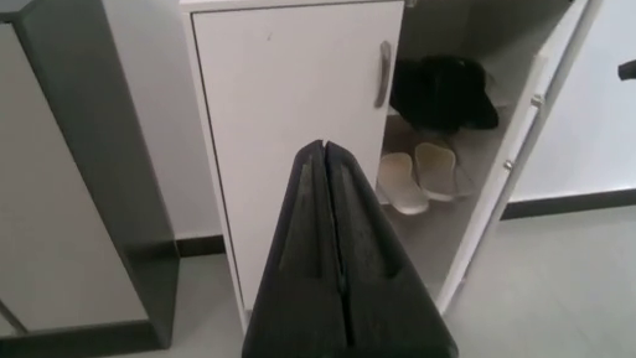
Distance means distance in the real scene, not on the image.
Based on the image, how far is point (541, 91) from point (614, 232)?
2.482 feet

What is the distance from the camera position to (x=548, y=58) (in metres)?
0.538

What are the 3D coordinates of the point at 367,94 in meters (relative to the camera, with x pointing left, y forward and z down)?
(-0.061, 0.508, -0.106)

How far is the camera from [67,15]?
48.5cm

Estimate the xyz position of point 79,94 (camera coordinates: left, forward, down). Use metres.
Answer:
(0.313, 0.506, -0.111)

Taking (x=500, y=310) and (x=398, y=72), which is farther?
(x=500, y=310)

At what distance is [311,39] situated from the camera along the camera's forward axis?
0.448 metres

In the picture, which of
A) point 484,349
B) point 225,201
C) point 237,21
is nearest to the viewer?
point 237,21

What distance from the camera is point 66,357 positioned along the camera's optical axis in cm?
79.1

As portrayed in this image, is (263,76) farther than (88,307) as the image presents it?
No

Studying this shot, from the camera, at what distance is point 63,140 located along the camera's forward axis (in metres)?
0.474

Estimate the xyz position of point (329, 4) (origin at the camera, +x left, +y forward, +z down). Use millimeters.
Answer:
(-12, 429, -187)

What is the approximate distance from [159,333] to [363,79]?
25.05 inches

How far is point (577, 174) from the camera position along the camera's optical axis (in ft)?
3.570

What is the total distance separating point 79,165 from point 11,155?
0.255 feet

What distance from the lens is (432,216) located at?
93.3cm

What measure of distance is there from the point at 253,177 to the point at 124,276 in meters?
0.300

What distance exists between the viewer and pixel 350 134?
542 mm

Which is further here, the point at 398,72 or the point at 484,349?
the point at 484,349

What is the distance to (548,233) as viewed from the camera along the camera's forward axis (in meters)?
1.088

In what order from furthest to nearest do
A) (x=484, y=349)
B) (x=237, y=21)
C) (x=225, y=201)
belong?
1. (x=484, y=349)
2. (x=225, y=201)
3. (x=237, y=21)

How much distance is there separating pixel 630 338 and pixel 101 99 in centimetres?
115.3

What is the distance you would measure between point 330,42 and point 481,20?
0.355 metres
